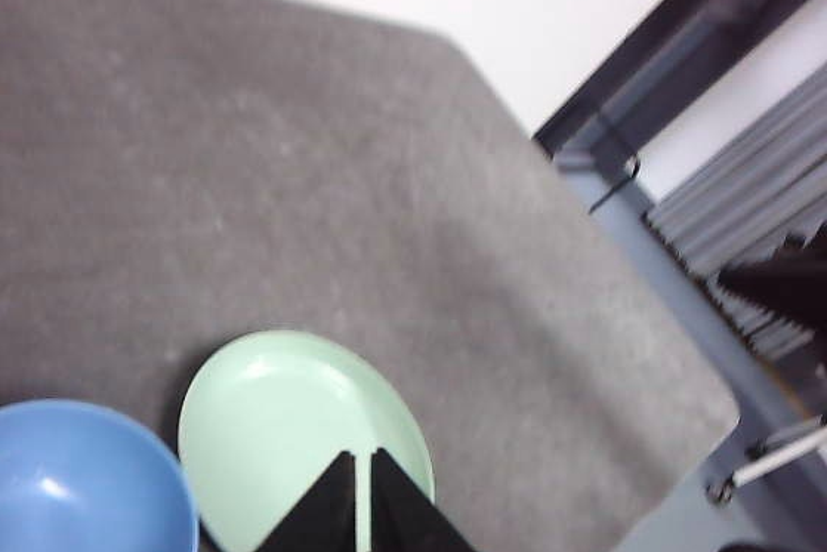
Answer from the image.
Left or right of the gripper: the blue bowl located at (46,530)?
left
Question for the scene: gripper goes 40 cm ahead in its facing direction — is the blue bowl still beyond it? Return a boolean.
false
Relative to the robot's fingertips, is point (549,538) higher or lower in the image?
lower
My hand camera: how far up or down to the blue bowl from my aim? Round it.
down: 17 cm
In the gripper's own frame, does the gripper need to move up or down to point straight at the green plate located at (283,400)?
down
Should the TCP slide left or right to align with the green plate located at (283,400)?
left
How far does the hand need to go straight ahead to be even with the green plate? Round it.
35 cm
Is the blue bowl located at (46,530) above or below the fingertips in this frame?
below
